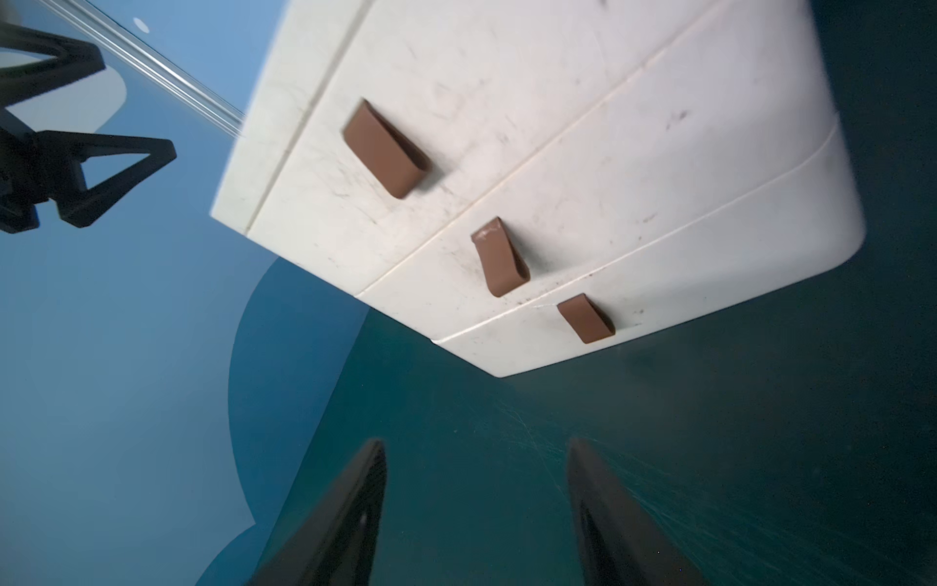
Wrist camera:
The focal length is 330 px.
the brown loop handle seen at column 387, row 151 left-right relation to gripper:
left
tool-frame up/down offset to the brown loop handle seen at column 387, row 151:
up 72 mm
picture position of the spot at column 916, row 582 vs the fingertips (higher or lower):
lower
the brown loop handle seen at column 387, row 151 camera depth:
129 mm
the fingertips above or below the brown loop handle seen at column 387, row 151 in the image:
below
